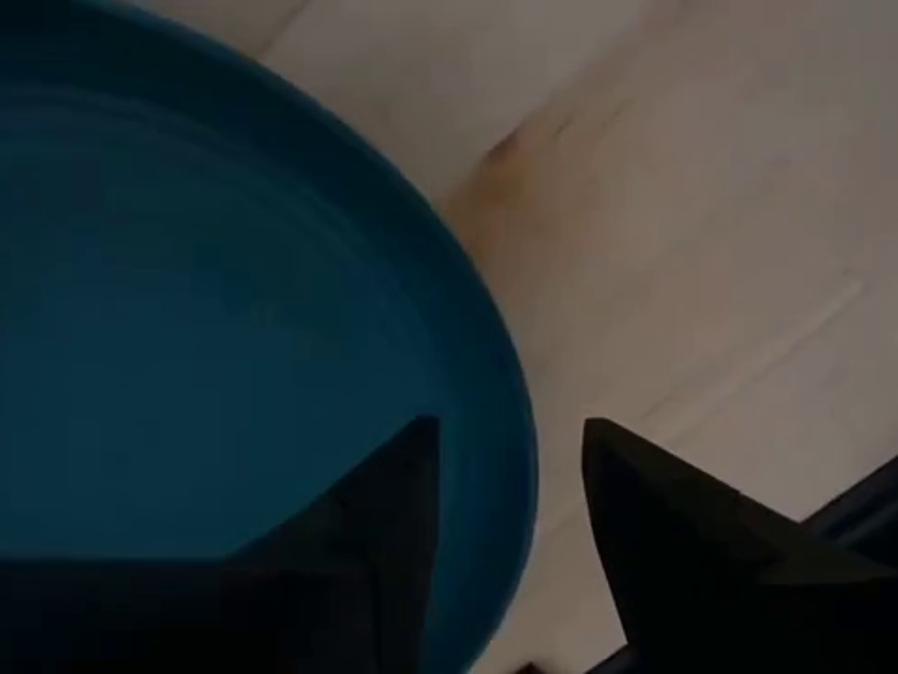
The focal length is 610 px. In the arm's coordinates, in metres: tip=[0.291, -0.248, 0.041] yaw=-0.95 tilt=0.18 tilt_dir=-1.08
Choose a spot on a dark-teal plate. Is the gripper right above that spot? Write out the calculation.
Dark-teal plate: pixel (143, 356)
Where the gripper would land: (480, 369)
Gap right in the picture ~ -0.078 m
Gap up in the picture ~ 0.004 m
Picture right, in the arm's axes = (cos(yaw), sin(yaw)) = (cos(-0.95), sin(-0.95)) = (0.582, -0.813)
Picture up, in the arm's axes = (-sin(yaw), cos(yaw)) = (0.813, 0.582)
Move = gap right * picture right + gap up * picture up = -0.078 * (0.582, -0.813) + 0.004 * (0.813, 0.582) = (-0.042, 0.066) m
Goal = tip + move = (0.291, -0.248) + (-0.042, 0.066) = (0.249, -0.182) m
Length of the move = sqrt((-0.042)**2 + 0.066**2) = 0.078 m
Lined up (within 0.02 m)? 0.078 >= 0.02, so no
